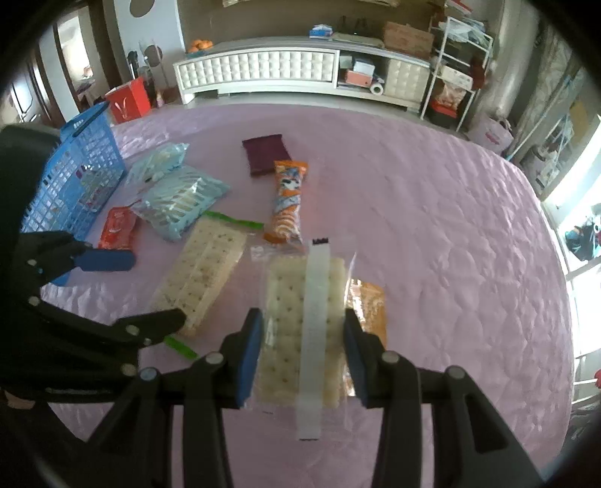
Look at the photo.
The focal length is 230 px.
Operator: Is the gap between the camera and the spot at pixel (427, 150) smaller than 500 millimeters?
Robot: yep
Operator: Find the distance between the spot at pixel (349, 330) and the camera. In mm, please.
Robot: 94
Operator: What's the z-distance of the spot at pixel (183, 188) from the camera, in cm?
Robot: 20.0
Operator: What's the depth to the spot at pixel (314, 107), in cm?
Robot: 33.9
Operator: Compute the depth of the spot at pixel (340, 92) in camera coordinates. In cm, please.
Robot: 119.9
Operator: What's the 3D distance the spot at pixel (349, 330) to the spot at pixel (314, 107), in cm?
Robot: 37.7
